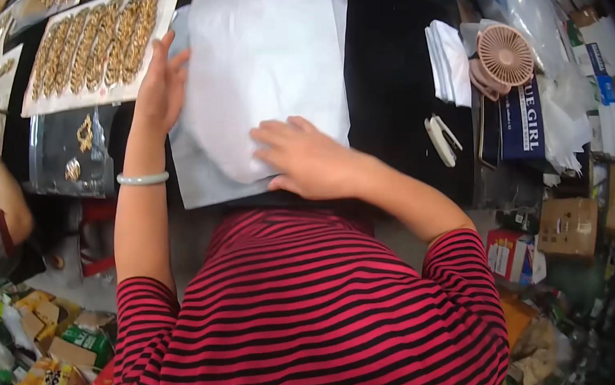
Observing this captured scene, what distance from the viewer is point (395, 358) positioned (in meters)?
0.152

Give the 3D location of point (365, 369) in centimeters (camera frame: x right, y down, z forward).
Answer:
(4.8, 13.1, 14.8)

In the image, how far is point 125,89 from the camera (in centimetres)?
30.7

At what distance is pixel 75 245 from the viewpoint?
546 millimetres

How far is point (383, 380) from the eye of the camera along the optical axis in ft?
0.457

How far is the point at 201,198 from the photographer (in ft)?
1.162

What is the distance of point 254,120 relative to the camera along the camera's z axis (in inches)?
13.93

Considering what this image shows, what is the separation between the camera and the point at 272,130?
32.7 cm

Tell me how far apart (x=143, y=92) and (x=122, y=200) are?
0.141m

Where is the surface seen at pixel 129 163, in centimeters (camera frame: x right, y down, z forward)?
(-22.3, -3.8, 25.5)

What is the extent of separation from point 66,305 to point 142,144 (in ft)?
5.134

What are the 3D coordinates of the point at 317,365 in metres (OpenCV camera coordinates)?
(0.012, 0.131, 0.156)

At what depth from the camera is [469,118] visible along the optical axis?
457 millimetres

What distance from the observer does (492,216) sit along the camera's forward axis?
4.766 ft

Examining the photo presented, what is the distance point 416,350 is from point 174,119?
376 mm
